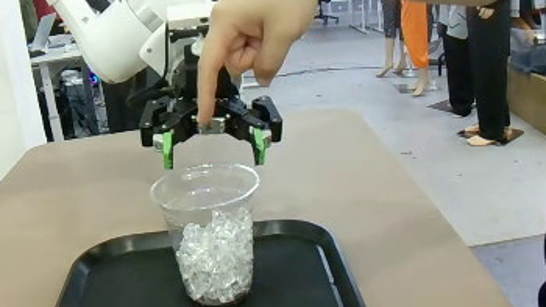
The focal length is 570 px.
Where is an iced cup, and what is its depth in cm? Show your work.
Location: (203, 198)
Endpoints: (205, 165), (205, 304)
Apparent span = 304 - 165 = 139 px
Physical span ≈ 11.5 cm
Depth = focal length · physical span / apparent span = 570 · 11.5 / 139 = 47.2 cm
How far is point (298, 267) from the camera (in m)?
0.495
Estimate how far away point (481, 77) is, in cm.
296.5
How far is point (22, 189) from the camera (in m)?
0.799
